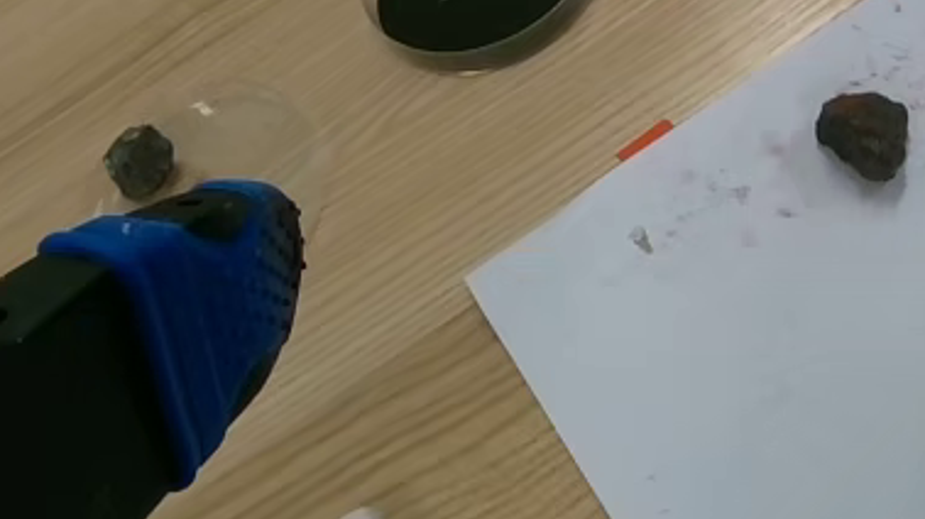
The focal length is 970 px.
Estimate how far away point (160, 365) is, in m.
0.09
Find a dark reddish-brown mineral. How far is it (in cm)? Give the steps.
Location: (865, 128)
Opposite edges: (816, 137), (906, 137)
Size in the image = 906 - 816 = 90 px
Physical size ≈ 2.6 cm
Distance = focal length · physical size / size in the image = 970 · 2.6 / 90 = 28.0 cm
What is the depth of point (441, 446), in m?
0.28
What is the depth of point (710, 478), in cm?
25.3
